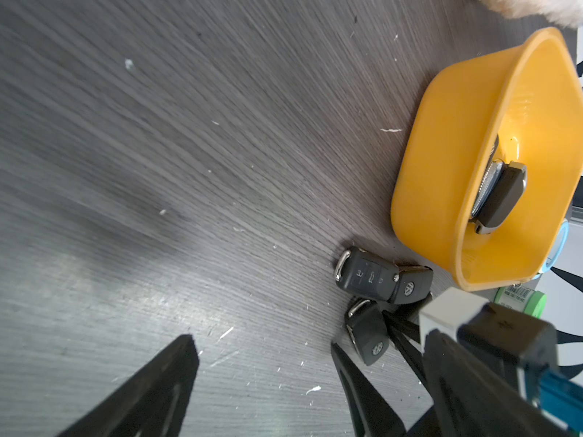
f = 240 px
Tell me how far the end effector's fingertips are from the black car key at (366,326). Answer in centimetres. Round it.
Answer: 13 cm
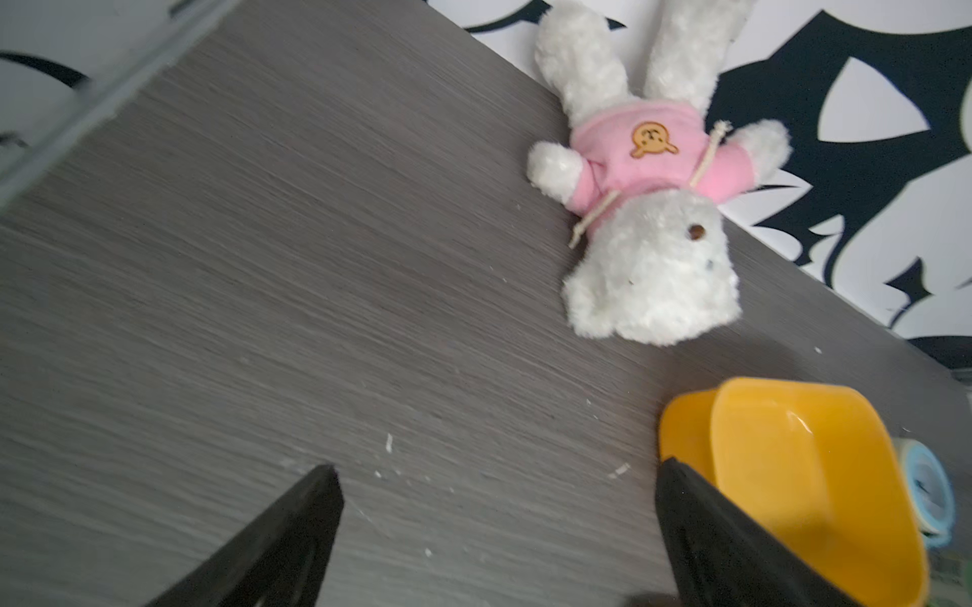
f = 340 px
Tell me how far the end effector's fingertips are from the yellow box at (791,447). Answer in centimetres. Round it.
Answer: 41 cm
